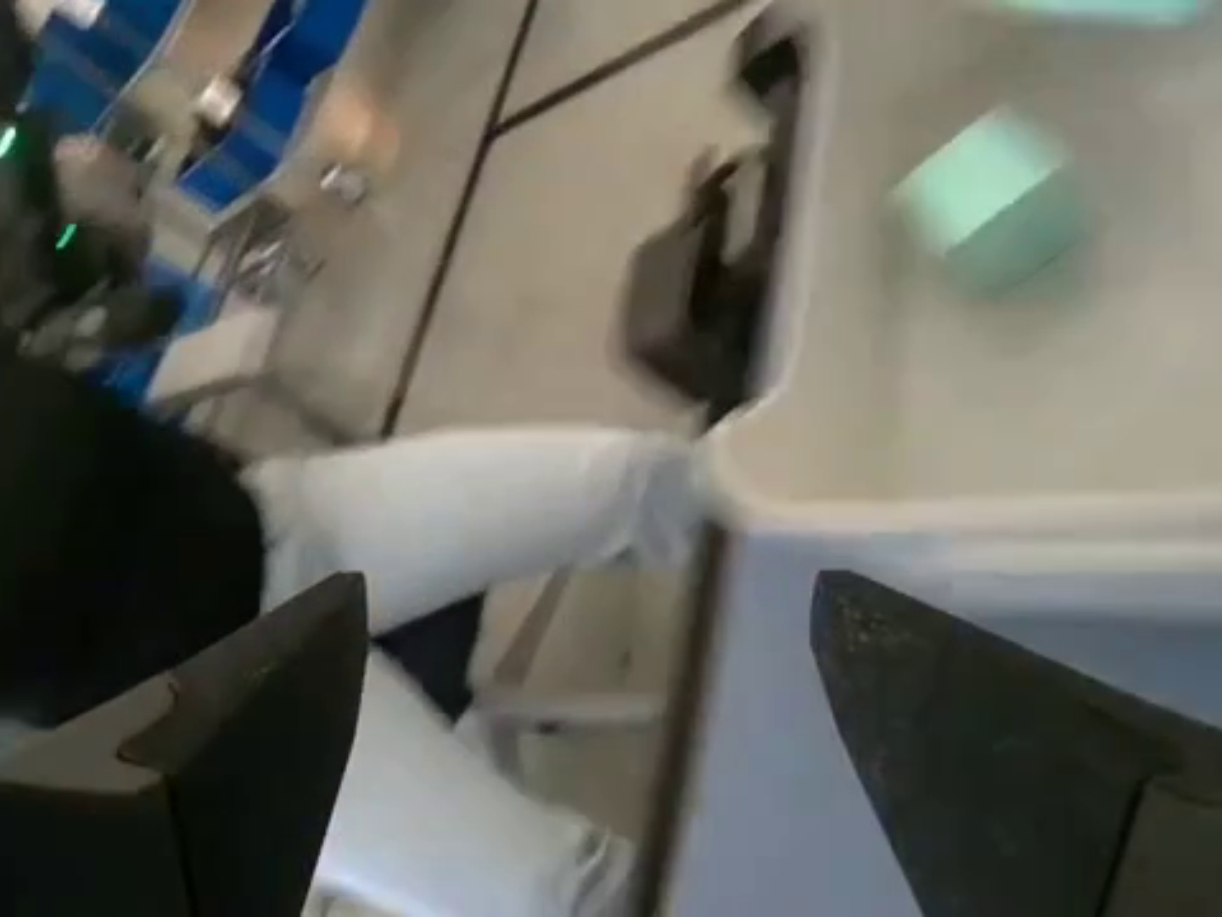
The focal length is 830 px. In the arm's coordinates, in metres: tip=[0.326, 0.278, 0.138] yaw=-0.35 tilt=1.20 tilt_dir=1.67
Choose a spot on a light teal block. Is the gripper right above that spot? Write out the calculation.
Light teal block: pixel (989, 202)
Spot straight below the gripper: (1011, 790)
Offset right in the image ≈ 0.052 m (measured in the arm's xy plane; from this camera angle, the point appears left of the landing spot)
Offset up in the image ≈ 0.131 m
Image right, in the arm's axes = (cos(yaw), sin(yaw)) = (cos(-0.35), sin(-0.35)) = (0.939, -0.343)
Image up, in the arm's axes = (-sin(yaw), cos(yaw)) = (0.343, 0.939)
Move = offset right * image right + offset up * image up = 0.052 * (0.939, -0.343) + 0.131 * (0.343, 0.939) = (0.094, 0.105) m
Goal = tip + move = (0.326, 0.278) + (0.094, 0.105) = (0.420, 0.383) m
Length of the move = sqrt(0.094^2 + 0.105^2) = 0.141 m
Lined up (within 0.02 m)? 0.141 >= 0.02, so no
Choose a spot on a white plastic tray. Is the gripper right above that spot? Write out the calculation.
White plastic tray: pixel (1095, 403)
Spot straight below the gripper: (1011, 790)
Offset right in the image ≈ 0.049 m
Offset up in the image ≈ 0.081 m
Image right, in the arm's axes = (cos(yaw), sin(yaw)) = (cos(-0.35), sin(-0.35)) = (0.939, -0.343)
Image up, in the arm's axes = (-sin(yaw), cos(yaw)) = (0.343, 0.939)
Move = offset right * image right + offset up * image up = 0.049 * (0.939, -0.343) + 0.081 * (0.343, 0.939) = (0.074, 0.059) m
Goal = tip + move = (0.326, 0.278) + (0.074, 0.059) = (0.400, 0.337) m
Length of the move = sqrt(0.074^2 + 0.059^2) = 0.095 m
Lined up (within 0.02 m)? 0.095 >= 0.02, so no
